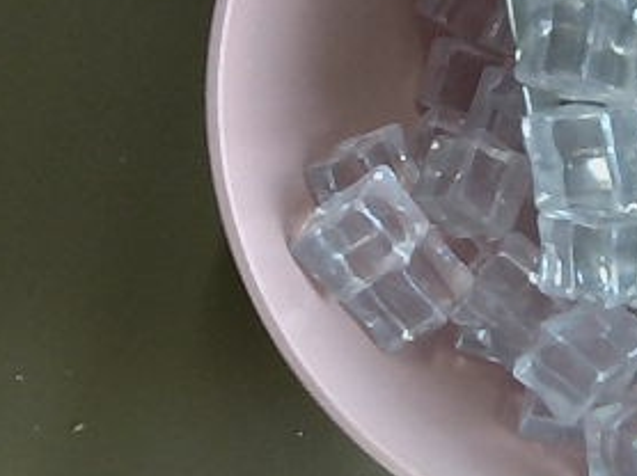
Camera distance of the point at (19, 348)? -> around 340 millimeters
Could you check if the point at (590, 143) is closer to the camera than 100 millimeters? -> no
If you measured straight from the point at (79, 426) to the point at (328, 232) with a ruler, what would you get? -> around 132 millimeters
Looking at this photo, would you say the point at (328, 232) is nearer to the camera than the point at (79, 426)? -> yes
